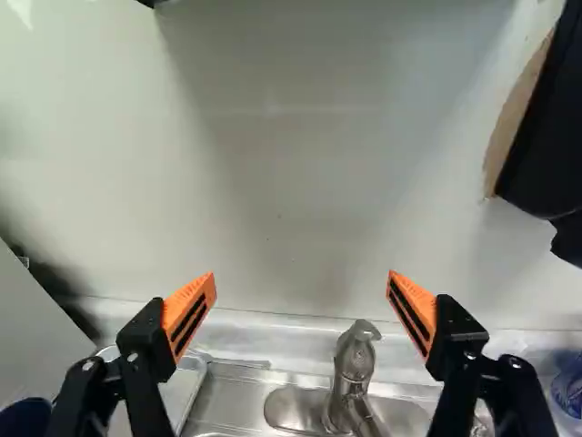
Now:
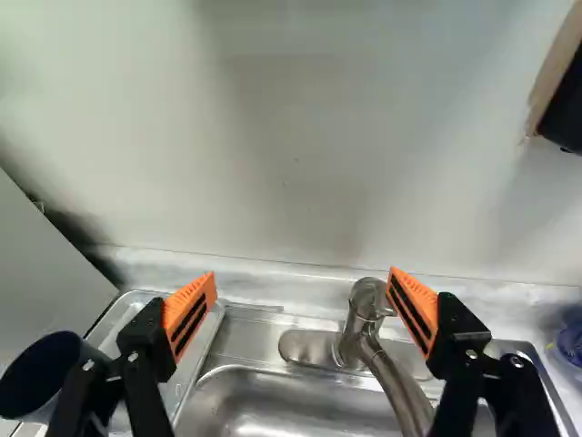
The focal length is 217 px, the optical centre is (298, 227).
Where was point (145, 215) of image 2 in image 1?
[130, 267]
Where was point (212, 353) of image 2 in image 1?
[191, 419]
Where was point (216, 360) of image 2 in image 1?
[196, 427]
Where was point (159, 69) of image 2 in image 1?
[154, 141]
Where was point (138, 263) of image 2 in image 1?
[119, 315]
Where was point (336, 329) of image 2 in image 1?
[326, 386]
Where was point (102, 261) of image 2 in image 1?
[81, 314]
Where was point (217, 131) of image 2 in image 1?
[205, 192]
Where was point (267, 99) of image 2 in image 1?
[251, 167]
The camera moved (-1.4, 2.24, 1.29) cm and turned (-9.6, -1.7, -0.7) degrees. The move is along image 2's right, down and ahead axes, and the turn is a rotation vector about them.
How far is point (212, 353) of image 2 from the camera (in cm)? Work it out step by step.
In image 1: (191, 419)
Lens distortion: small
With the camera's turn undone = (191, 419) rotated by (9.6, 1.7, 0.7) degrees = (209, 359)
Shift in y = 359 − 353 = 6 px, too small to triangulate
Depth by eye ≈ 38.5 cm
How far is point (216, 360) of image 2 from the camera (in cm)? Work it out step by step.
In image 1: (196, 427)
Lens distortion: small
With the camera's turn undone = (196, 427) rotated by (9.6, 1.7, 0.7) degrees = (214, 365)
Shift in y = 365 − 360 = 5 px, too small to triangulate
Depth by eye ≈ 37.8 cm
